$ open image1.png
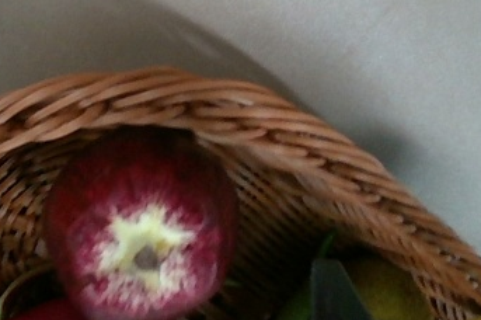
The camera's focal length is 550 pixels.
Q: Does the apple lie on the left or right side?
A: left
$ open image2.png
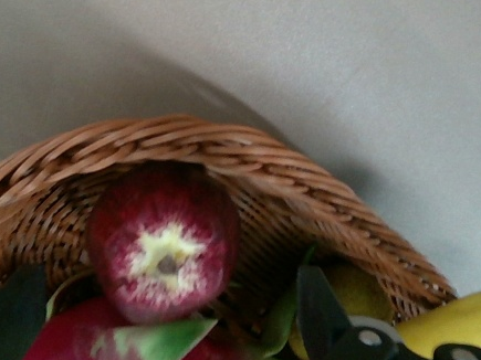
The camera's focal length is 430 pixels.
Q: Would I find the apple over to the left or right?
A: left
